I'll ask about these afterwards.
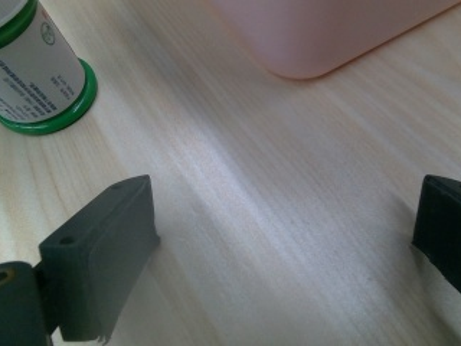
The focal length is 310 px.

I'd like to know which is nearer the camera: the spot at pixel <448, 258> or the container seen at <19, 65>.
the spot at pixel <448, 258>

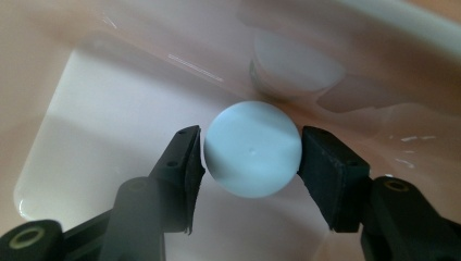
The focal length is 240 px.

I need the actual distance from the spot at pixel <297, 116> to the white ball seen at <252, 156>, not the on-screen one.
about 6.5 centimeters

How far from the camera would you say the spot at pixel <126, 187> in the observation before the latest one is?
about 8.1 centimeters

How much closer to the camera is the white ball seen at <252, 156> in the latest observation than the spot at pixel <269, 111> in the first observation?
4.1 centimeters

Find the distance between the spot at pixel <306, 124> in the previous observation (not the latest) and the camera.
about 11.7 centimeters

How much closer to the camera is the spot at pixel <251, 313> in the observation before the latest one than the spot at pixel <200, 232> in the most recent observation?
6.7 centimeters

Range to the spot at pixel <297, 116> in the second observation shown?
about 13.5 centimeters

